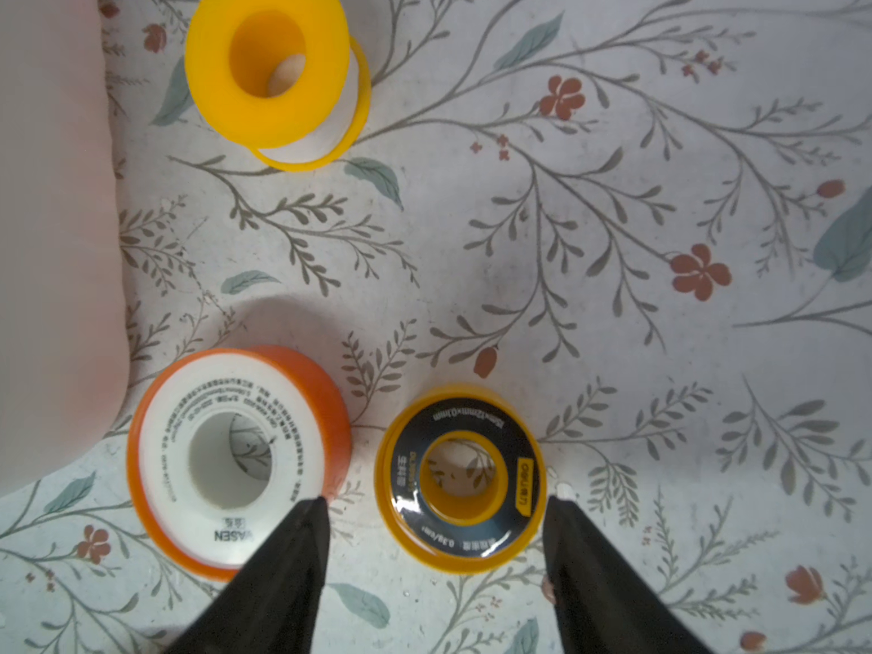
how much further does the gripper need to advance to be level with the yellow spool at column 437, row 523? 2.2 cm
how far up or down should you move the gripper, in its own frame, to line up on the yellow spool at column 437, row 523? down: 3.1 cm
